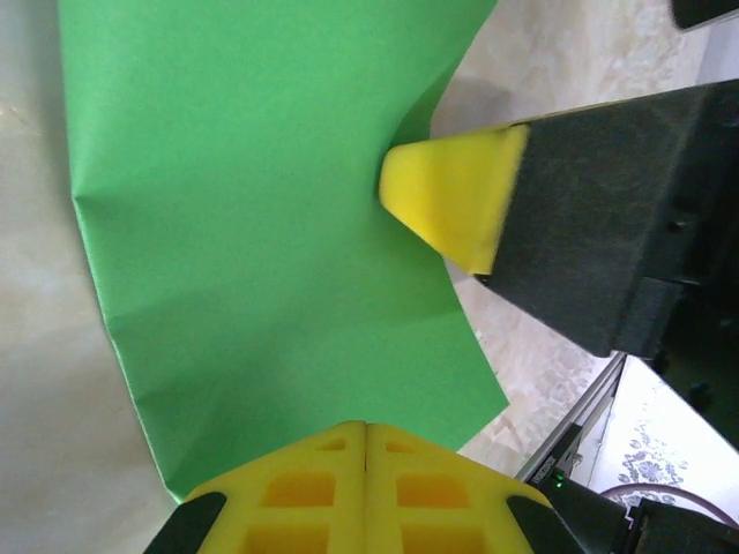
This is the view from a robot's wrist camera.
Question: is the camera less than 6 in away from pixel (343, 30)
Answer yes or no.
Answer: Yes.

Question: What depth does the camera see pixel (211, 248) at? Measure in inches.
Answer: Approx. 3.5 in.

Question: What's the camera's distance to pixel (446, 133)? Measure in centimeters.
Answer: Approx. 14.2 cm.

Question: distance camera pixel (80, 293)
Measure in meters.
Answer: Approx. 0.074 m.

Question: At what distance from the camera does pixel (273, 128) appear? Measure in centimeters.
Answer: Approx. 9.2 cm.

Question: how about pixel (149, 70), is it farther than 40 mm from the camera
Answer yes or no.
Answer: Yes.

